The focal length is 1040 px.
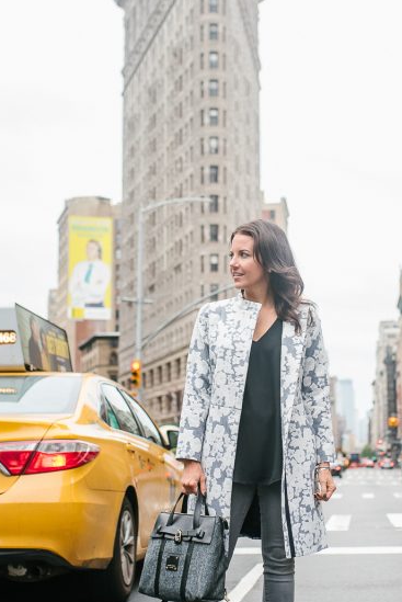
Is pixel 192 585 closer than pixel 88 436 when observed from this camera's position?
Yes

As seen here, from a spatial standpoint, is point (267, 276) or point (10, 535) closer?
point (267, 276)

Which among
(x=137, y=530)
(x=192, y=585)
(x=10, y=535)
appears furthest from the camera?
(x=137, y=530)

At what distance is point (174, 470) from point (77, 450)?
3164 millimetres

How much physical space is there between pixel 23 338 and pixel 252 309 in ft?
15.6

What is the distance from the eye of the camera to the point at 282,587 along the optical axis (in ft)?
13.9

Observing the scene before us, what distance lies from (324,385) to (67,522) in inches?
98.8

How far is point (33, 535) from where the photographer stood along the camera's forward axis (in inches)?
245

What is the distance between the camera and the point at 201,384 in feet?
14.3

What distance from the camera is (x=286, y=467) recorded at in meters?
4.25

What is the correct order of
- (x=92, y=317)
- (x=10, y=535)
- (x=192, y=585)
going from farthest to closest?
(x=92, y=317)
(x=10, y=535)
(x=192, y=585)

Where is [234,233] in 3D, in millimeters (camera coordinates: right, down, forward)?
(152, -303, 4651)

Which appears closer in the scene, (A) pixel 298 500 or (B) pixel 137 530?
(A) pixel 298 500

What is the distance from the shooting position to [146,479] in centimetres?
806

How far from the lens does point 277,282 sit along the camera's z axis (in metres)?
4.43

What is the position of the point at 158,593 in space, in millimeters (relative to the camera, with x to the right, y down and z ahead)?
(-162, 1117, 3979)

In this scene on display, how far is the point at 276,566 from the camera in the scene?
424 cm

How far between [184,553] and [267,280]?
120 cm

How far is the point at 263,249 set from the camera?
4.44 meters

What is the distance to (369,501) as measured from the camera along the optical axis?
84.1 feet

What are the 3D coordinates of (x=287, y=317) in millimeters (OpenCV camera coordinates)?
(367, 70, 4392)

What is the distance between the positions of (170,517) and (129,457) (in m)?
3.40

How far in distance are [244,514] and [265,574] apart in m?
0.26
